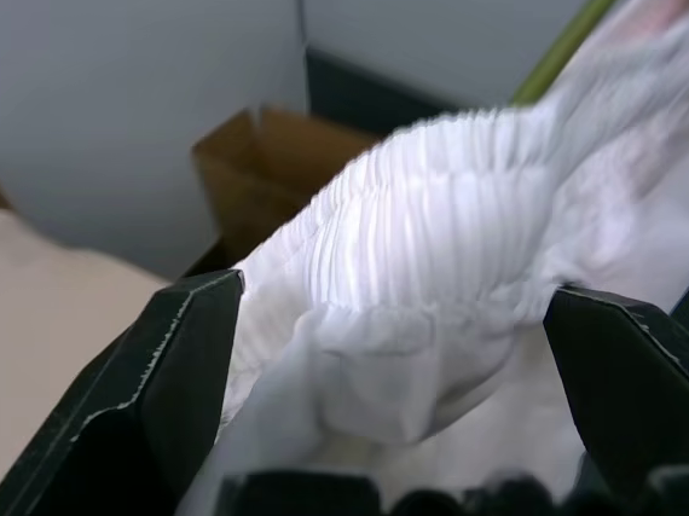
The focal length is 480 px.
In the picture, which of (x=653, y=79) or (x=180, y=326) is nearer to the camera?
(x=180, y=326)

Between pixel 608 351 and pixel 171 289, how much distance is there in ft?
0.243

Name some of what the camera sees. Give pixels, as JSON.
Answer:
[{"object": "cardboard box", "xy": [274, 173]}]

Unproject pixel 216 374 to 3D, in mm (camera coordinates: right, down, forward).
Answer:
(-22, 20, 84)

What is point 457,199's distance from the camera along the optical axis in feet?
0.270

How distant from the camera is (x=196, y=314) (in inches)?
3.02

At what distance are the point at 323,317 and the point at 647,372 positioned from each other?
2.02 inches

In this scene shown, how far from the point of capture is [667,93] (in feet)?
0.353

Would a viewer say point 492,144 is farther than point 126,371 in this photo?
Yes

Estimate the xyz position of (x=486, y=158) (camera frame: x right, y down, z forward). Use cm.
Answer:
(2.6, -1.8, 8.5)

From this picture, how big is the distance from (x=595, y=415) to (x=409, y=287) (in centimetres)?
4.0

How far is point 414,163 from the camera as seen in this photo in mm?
86

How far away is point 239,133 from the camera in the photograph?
887mm

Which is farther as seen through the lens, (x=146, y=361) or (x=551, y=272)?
(x=551, y=272)

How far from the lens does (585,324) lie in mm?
83

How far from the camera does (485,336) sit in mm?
85

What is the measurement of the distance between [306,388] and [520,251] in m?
0.045

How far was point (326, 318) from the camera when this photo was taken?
0.276 ft
